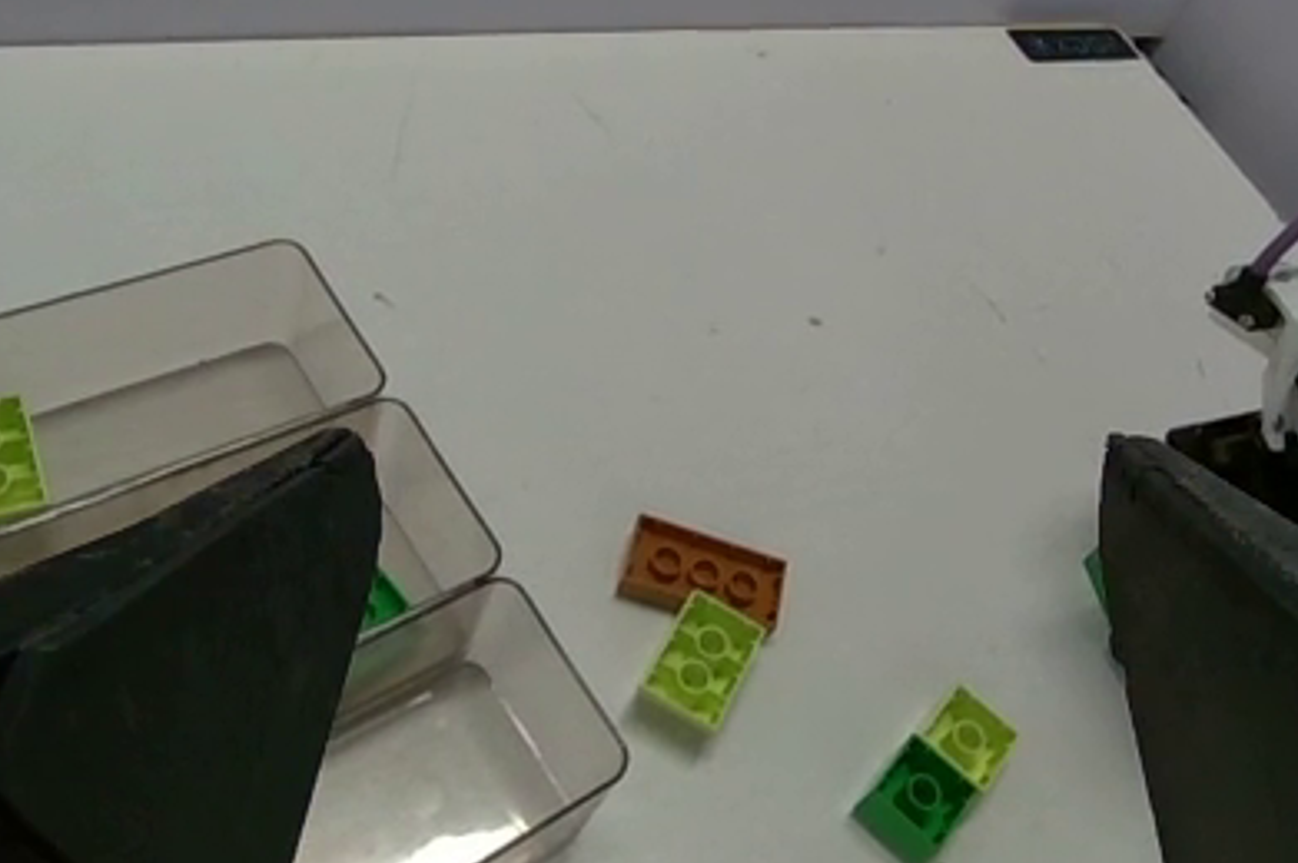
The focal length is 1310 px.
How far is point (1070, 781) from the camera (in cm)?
52.5
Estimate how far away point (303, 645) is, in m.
0.127
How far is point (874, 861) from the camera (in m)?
0.474
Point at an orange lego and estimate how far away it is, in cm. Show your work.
Position in the image: (675, 562)
Edge pixels: (629, 555), (777, 595)
Size in the image = √((777 − 629)² + (595 − 555)²) = 153 px
Actual size ≈ 6.1 cm
Depth = focal length × actual size ÷ size in the image = 1310 × 6.1 ÷ 153 = 52.2 cm
